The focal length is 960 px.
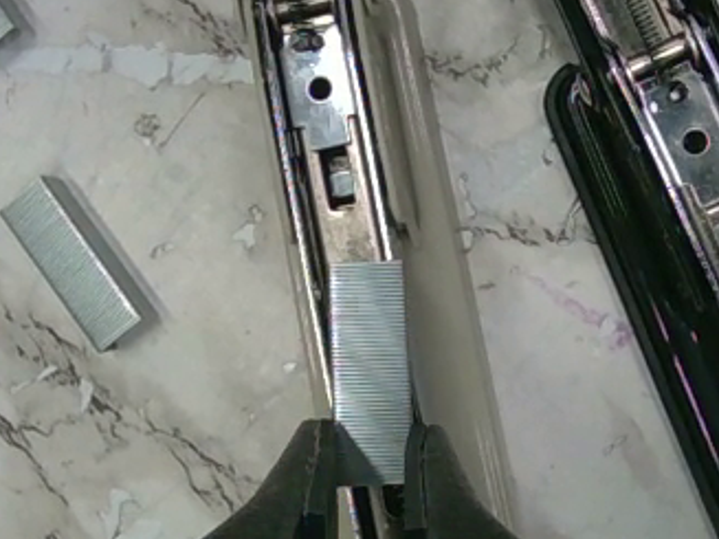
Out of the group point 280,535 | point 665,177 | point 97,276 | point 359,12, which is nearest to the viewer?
point 280,535

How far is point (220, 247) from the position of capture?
19.9 centimetres

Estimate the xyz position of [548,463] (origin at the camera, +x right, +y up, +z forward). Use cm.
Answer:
(3.8, -3.8, 18.5)

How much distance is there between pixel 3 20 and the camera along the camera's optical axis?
0.201 metres

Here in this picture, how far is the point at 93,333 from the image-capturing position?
7.80 inches

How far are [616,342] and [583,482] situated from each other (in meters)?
0.029

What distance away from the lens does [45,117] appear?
207mm

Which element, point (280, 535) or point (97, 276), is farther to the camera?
point (97, 276)

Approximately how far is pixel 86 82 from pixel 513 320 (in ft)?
0.332

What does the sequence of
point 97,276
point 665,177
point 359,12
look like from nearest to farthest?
point 665,177 < point 359,12 < point 97,276

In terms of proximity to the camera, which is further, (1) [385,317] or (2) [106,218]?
(2) [106,218]

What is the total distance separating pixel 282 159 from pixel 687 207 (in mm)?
70

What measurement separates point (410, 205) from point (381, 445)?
0.057m

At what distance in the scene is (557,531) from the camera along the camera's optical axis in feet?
0.607

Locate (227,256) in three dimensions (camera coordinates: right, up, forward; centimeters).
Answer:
(-2.7, 0.2, 19.9)

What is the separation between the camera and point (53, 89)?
0.677 feet

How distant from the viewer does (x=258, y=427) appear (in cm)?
19.8

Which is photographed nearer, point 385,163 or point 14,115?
point 385,163

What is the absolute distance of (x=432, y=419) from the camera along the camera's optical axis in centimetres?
18.4

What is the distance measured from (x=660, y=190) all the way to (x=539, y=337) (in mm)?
45

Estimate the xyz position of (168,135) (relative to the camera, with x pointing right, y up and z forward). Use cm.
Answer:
(-3.9, 2.7, 20.1)

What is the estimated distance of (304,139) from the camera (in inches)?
6.73
